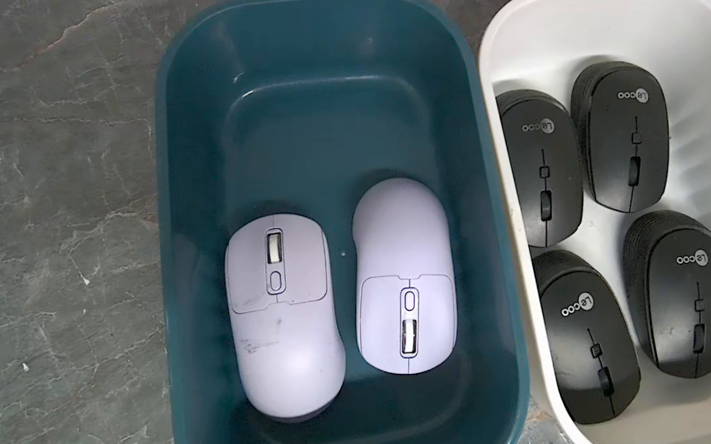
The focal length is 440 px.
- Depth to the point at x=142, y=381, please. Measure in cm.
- roughly 26.6 cm
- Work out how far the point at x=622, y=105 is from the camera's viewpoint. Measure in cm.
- roughly 27.1 cm
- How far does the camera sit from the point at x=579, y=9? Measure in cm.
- roughly 26.2 cm
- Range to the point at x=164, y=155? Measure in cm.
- roughly 22.4 cm
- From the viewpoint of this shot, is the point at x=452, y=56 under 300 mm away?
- yes
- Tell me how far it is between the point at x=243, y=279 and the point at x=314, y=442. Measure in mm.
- roughly 98 mm
